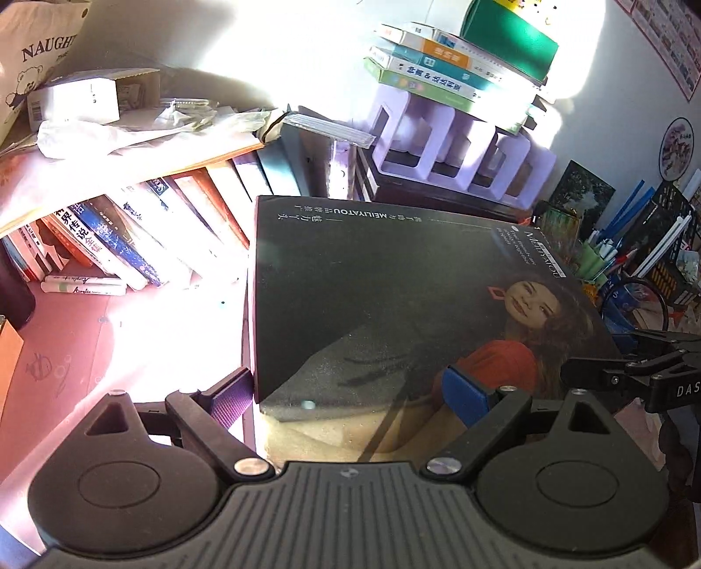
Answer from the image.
Query: need distance the spot at pixel column 453, row 295 to the spot at pixel column 316, row 249
Measure in cm.
Result: Close to 8.6 cm.
Query: How far away from the viewer does the spot at pixel column 316, row 249 sit (cm)?
Result: Depth: 18.5 cm.
Query: What distance separates the spot at pixel column 107, row 212 from the camera (cm)?
Result: 27.2 cm from the camera.
Query: Compute the depth of the spot at pixel column 177, row 429 in camera coordinates. Measure in cm.
Result: Maybe 8.2 cm.
Query: The spot at pixel column 340, row 145 vs the spot at pixel column 431, row 301: is the first one farther from the camera? Answer yes or no.
Result: yes
Query: please estimate depth for the spot at pixel column 210, row 395
Measure in cm.
Result: 10.2 cm from the camera.
